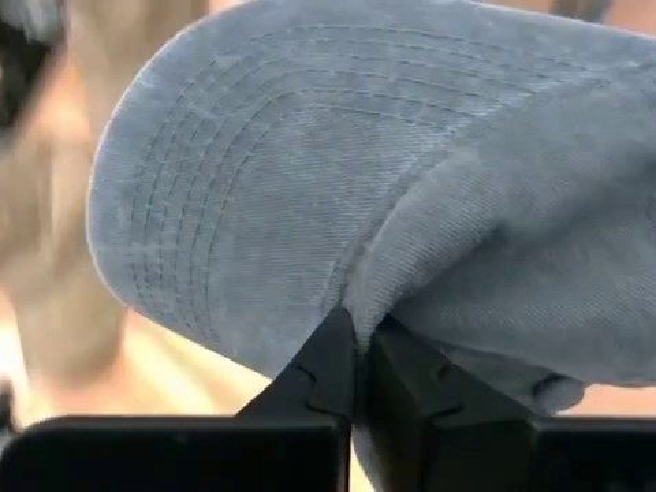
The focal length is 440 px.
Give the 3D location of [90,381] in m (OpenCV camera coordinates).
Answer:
(-0.237, 0.136, 0.428)

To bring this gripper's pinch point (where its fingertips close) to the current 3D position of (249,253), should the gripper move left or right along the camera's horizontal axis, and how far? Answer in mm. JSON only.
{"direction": "left", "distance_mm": 28}

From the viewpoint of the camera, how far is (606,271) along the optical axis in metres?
0.102

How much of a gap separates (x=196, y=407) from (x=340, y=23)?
0.345 metres

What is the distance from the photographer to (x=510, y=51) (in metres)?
0.111

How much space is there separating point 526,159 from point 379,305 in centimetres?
4.6

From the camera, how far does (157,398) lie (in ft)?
1.287

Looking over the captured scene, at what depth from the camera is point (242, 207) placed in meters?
0.123

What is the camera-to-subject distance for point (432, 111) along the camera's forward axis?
111 mm

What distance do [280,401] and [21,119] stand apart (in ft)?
2.241

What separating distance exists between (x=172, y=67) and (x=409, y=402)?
112 mm

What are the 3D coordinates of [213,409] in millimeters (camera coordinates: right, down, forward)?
(-97, 138, 368)

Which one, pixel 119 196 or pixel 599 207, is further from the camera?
pixel 119 196

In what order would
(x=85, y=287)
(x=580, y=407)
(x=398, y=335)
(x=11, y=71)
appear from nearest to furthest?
(x=398, y=335) → (x=580, y=407) → (x=85, y=287) → (x=11, y=71)

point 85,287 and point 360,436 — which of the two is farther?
point 85,287

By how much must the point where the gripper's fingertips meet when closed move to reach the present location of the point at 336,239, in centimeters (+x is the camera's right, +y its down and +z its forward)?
(-0.4, -2.1, 0.1)

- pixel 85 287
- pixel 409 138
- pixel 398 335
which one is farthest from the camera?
pixel 85 287

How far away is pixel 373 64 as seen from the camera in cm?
11.8

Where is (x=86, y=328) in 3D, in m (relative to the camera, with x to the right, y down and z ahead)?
(-0.231, 0.079, 0.409)

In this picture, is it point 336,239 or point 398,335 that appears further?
point 336,239

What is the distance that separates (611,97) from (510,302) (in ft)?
0.168

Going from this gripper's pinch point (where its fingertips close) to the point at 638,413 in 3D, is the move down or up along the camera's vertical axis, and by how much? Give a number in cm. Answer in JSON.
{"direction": "down", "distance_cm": 7.8}

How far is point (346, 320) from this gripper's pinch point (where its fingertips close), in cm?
1.6

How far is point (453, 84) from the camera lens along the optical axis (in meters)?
0.112

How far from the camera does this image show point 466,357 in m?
0.111

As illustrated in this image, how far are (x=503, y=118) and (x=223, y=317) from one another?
9.1 cm

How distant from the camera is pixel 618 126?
0.322 ft
